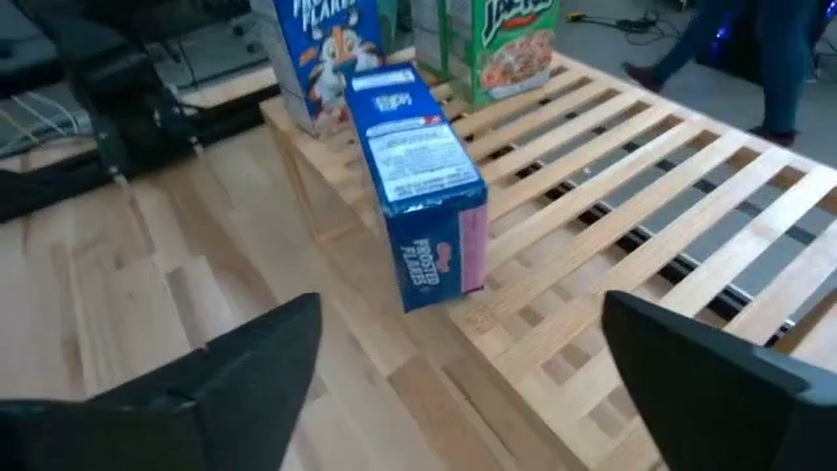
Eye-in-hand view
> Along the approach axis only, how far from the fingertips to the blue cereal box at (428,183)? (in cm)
6.7 centimetres
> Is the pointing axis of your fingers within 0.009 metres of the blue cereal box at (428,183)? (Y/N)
N
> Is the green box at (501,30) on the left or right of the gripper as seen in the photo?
right
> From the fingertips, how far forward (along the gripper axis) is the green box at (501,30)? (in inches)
9.4 inches
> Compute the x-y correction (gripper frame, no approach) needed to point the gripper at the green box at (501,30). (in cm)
right by 4.2 centimetres, up by 8.6 centimetres
